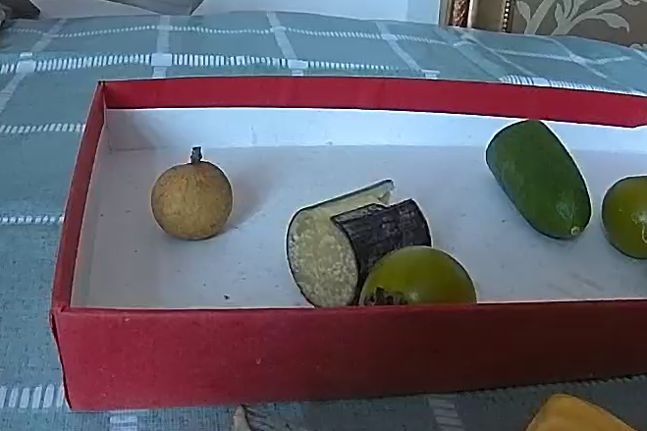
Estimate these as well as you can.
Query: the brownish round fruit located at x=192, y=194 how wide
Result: 3.0 cm
